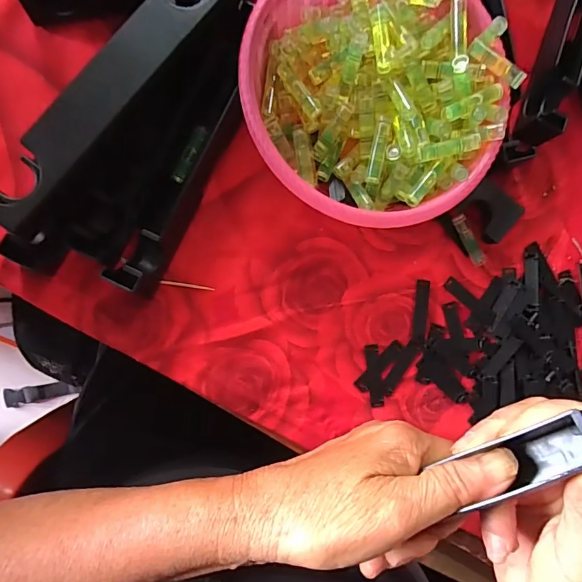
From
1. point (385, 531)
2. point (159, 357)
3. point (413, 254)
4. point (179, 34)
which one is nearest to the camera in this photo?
point (385, 531)

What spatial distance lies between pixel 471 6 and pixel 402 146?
101 mm

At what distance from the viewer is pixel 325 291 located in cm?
33.0

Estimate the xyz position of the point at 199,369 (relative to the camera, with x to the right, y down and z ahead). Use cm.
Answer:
(-6.3, 5.6, 31.2)

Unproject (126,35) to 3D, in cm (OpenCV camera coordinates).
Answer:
(-9.2, -14.1, 27.7)

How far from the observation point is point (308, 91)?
12.41 inches

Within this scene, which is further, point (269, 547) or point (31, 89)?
point (31, 89)

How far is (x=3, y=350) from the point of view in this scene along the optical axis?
2.534 ft

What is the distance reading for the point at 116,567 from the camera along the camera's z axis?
0.20 meters

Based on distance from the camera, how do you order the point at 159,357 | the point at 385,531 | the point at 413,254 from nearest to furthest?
the point at 385,531, the point at 159,357, the point at 413,254

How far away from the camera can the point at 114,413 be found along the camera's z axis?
371 mm

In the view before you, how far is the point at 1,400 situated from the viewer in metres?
0.77

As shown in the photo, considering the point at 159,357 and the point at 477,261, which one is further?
the point at 477,261

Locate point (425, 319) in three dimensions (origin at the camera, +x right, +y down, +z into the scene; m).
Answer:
(0.102, 0.023, 0.335)

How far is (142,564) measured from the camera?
7.76 inches

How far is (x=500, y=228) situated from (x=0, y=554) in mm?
354

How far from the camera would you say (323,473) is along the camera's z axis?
0.20 meters

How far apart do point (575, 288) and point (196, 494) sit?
323 millimetres

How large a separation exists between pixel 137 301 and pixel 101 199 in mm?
67

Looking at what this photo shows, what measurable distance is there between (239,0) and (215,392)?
25.5cm

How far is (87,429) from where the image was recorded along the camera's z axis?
356mm

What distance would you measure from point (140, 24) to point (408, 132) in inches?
6.65
